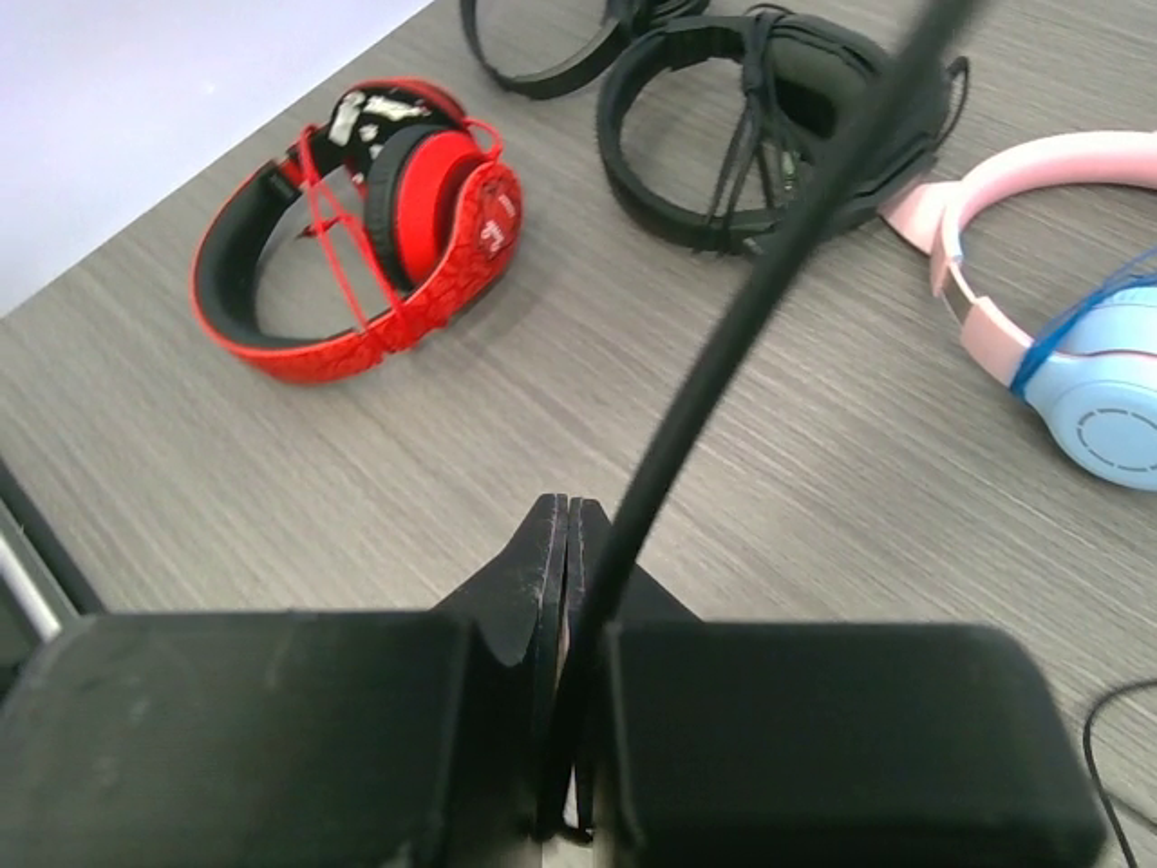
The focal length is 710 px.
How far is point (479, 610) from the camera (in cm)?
8.6
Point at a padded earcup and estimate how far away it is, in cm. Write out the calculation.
Pixel: (423, 163)
Edges: (381, 268), (443, 127)
Span in pixels = √((443 − 381)² + (268 − 127)²) = 154 px
True span ≈ 7.9 cm
Depth = focal length × true span / span in pixels = 710 × 7.9 / 154 = 36.4 cm
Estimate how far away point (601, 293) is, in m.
0.404
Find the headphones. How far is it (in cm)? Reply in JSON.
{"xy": [436, 234], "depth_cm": 35.2}
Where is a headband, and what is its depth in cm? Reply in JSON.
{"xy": [620, 28], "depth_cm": 44.4}
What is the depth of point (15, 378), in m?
0.430
